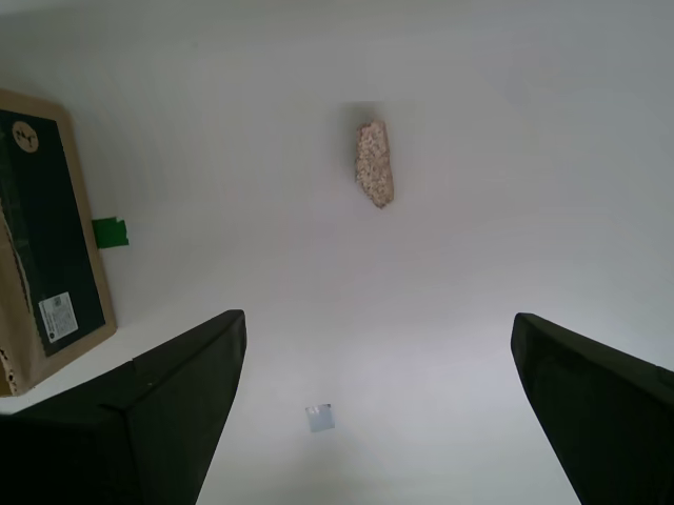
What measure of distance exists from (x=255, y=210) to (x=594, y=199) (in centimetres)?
28.9

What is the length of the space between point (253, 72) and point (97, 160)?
0.15m

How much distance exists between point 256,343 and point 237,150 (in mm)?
169

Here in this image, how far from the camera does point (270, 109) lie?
334 mm

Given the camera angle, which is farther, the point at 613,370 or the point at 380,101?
the point at 380,101

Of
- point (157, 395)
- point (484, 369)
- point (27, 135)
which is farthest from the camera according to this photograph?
point (484, 369)

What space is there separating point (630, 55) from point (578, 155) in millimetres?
86

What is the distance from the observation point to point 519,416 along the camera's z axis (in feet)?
1.26

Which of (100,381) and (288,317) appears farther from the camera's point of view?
(288,317)

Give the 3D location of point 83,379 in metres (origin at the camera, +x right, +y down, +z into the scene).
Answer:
(-0.238, 0.114, 0.374)

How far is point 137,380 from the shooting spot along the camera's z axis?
0.221 ft

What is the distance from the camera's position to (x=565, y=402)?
8.4cm

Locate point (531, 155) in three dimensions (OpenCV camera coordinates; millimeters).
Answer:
(157, -84, 341)

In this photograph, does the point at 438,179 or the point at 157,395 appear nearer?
the point at 157,395

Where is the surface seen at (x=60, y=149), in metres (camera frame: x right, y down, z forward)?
(-0.218, -0.082, 0.314)

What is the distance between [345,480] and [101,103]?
0.40 m

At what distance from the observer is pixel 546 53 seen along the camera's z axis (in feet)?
1.07

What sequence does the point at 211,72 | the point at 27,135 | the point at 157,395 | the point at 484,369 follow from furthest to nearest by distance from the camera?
the point at 484,369, the point at 211,72, the point at 27,135, the point at 157,395

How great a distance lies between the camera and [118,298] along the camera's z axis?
36.1 centimetres

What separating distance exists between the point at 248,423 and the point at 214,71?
313 millimetres

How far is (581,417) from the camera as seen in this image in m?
0.08

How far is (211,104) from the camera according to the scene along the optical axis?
1.088 ft

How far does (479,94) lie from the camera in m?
0.33
